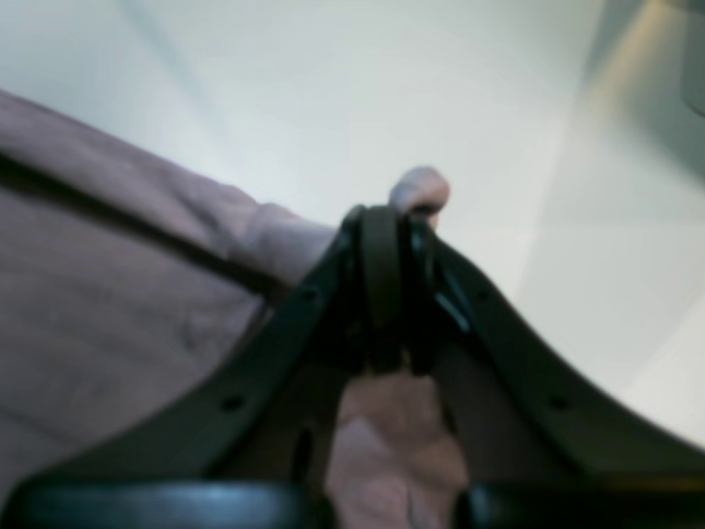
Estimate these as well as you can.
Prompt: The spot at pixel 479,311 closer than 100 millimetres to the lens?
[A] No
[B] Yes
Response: B

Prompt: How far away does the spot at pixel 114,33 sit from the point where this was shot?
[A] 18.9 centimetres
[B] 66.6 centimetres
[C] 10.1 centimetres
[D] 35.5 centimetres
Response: D

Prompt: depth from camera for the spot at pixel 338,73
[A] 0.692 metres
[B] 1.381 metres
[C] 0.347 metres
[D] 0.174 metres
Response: C

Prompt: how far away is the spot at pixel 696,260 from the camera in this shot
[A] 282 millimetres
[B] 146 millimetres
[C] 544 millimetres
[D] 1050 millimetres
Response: A

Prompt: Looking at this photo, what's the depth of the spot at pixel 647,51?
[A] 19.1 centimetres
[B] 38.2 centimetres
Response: B

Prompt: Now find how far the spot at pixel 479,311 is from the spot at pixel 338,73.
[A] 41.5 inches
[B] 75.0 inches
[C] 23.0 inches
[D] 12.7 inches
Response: D

